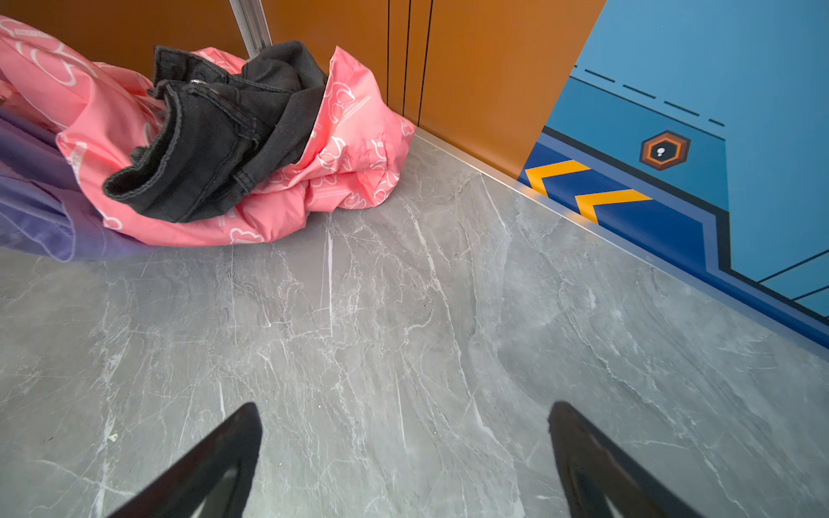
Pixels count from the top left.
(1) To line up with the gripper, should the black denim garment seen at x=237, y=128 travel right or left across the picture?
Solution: Right.
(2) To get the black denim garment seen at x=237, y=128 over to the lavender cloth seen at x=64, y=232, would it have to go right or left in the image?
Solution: Left.
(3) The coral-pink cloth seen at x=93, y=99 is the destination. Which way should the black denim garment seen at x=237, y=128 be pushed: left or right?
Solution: Left.
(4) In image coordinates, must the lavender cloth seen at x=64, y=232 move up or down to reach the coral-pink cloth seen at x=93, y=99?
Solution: Up.
